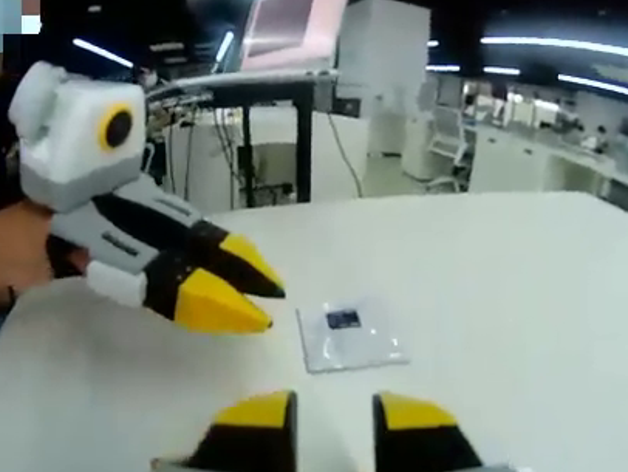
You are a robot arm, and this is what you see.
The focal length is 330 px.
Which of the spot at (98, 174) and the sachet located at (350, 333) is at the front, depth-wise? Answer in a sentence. Pretty sure it's the spot at (98, 174).
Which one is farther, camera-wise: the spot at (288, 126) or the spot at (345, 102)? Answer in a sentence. It would be the spot at (345, 102).
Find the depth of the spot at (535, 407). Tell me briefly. Looks like 0.4 feet.
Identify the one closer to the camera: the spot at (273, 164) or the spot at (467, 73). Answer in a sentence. The spot at (273, 164) is nearer the lens.
